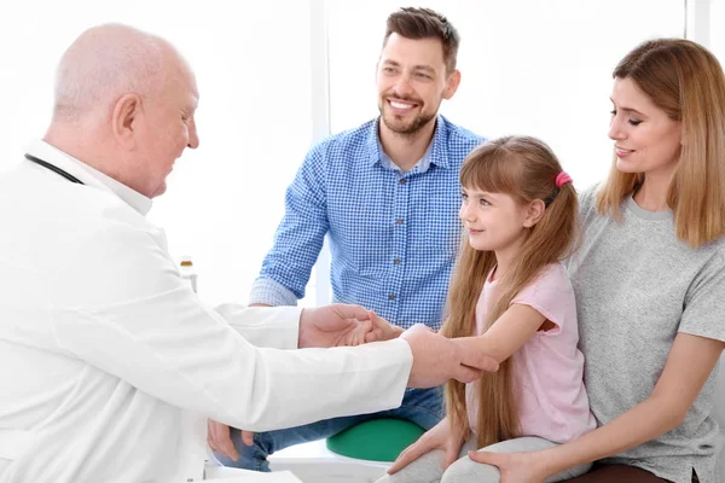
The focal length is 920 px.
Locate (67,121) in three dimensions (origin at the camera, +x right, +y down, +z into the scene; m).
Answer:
(-0.52, -0.21, 1.63)

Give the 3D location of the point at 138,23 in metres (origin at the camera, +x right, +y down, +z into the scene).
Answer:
(-0.90, -0.88, 3.69)

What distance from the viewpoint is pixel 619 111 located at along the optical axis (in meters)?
1.96

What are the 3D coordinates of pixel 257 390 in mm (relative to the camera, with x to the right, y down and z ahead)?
(-181, 258, 1588)

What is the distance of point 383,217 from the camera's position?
2.78 m

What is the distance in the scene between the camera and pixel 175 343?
5.01ft

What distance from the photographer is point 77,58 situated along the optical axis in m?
1.63

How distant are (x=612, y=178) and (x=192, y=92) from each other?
952mm

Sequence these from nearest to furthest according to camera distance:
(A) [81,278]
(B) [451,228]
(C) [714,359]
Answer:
(A) [81,278] < (C) [714,359] < (B) [451,228]

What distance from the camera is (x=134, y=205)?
172 cm

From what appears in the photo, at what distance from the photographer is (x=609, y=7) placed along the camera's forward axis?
12.2 ft

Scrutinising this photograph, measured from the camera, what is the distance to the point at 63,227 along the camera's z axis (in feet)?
4.90

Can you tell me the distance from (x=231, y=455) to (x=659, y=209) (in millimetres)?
1131

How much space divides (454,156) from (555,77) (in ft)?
3.52

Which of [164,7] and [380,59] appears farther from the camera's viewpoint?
[164,7]

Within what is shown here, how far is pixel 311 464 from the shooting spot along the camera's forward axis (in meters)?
2.54

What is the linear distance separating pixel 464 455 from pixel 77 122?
109 cm

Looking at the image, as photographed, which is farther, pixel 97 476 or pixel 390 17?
pixel 390 17

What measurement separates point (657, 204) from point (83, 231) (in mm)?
1202

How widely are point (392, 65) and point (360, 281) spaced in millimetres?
680

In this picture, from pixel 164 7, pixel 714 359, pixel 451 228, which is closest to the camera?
pixel 714 359

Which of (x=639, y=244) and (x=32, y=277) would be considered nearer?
(x=32, y=277)

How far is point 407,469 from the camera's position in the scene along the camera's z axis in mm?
2080
